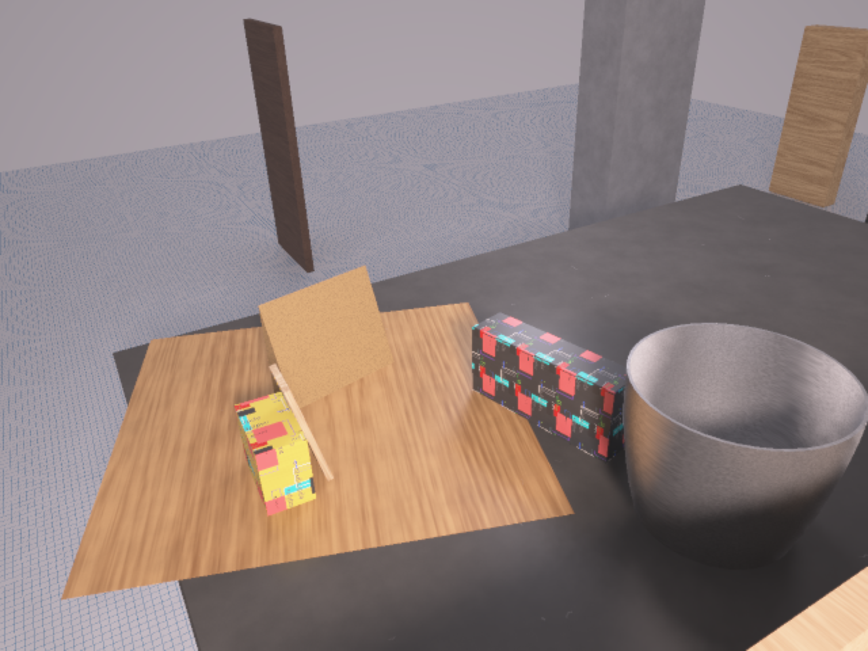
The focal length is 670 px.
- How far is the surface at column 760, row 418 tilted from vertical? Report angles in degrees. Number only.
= 10
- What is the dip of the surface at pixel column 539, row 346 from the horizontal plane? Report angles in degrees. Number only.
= 0
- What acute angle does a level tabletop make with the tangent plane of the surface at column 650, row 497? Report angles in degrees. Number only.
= 79
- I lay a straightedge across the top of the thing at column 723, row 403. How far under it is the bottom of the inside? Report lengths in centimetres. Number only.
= 13.6
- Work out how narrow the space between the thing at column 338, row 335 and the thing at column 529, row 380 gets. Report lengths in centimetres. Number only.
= 11.1
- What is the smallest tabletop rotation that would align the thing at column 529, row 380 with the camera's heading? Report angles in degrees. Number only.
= 43
